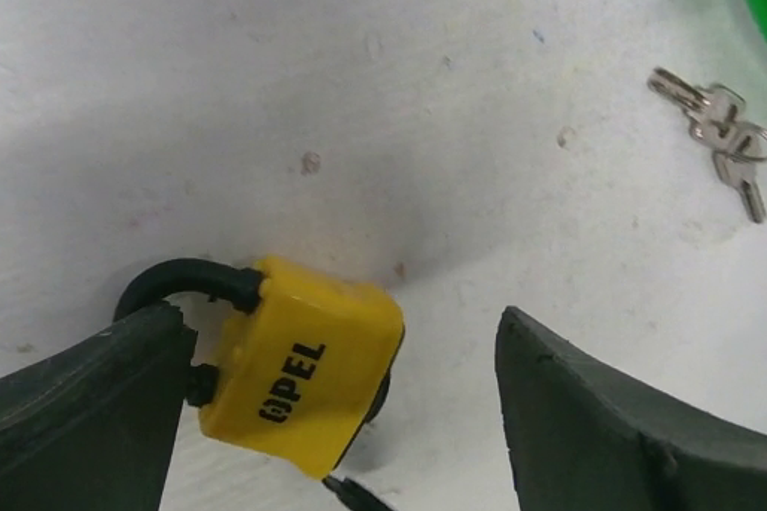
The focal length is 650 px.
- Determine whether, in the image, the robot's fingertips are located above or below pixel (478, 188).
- In the image, the robot's fingertips are below pixel (478, 188).
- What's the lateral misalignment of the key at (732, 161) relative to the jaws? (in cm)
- 12.9 cm right, more or less.
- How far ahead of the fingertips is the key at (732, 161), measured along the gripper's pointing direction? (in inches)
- That'd be 3.0 in.
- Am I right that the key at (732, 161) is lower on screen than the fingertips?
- No.
